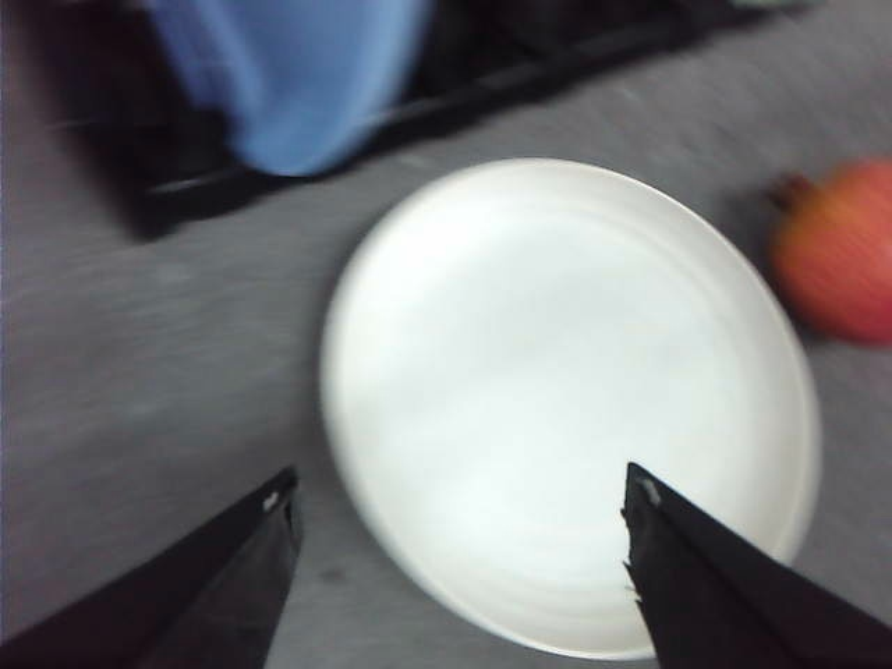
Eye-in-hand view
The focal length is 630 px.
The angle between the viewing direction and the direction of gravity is 20 degrees.
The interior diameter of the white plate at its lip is 8 in.
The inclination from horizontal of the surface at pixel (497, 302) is 3 degrees.
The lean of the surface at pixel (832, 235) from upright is 23 degrees.
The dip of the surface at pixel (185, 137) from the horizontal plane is 1 degree.
